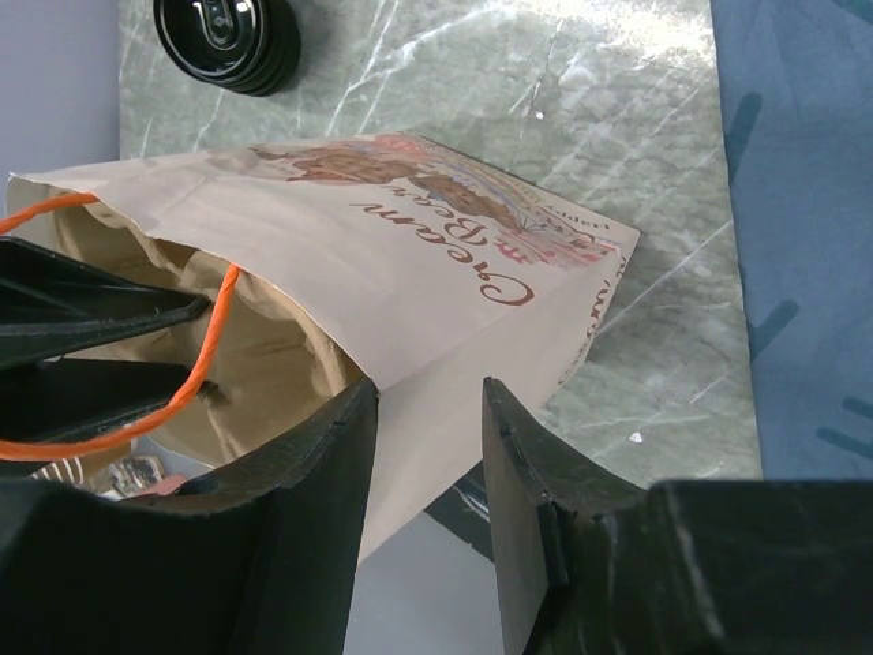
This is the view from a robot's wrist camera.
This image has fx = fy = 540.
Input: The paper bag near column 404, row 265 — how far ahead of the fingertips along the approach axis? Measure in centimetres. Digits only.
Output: 5.6
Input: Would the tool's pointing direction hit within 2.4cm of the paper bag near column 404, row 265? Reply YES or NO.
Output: YES
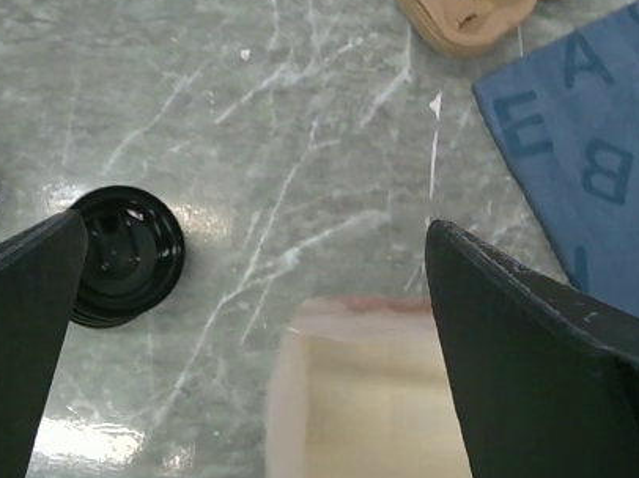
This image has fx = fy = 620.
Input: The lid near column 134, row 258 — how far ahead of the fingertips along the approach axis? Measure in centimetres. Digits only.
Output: 13.8
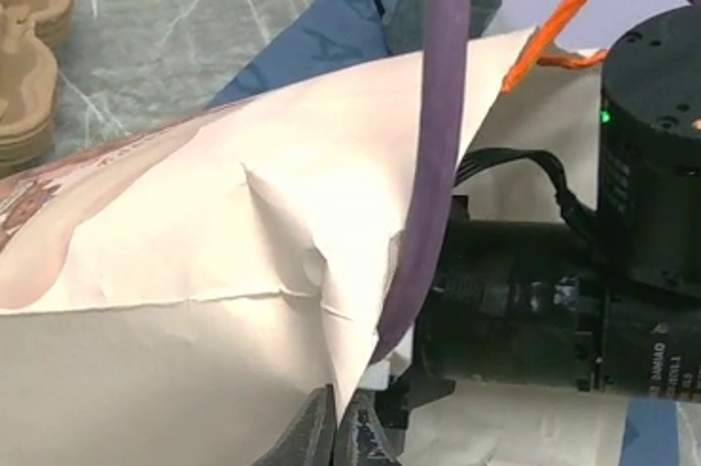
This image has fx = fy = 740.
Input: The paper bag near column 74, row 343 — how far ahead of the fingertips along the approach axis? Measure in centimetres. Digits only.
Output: 2.0
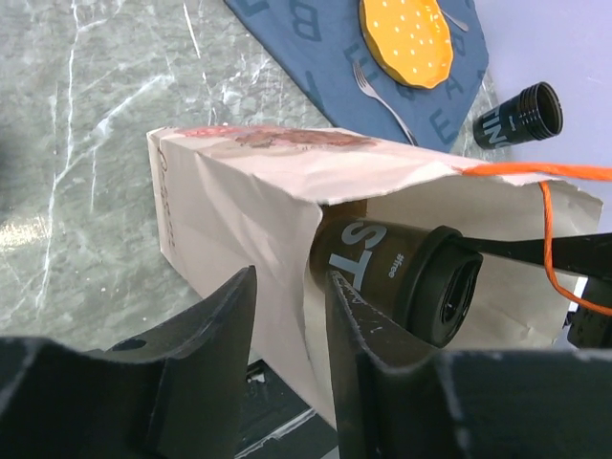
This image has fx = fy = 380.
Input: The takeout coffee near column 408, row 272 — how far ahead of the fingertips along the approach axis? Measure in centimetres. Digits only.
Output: 4.2
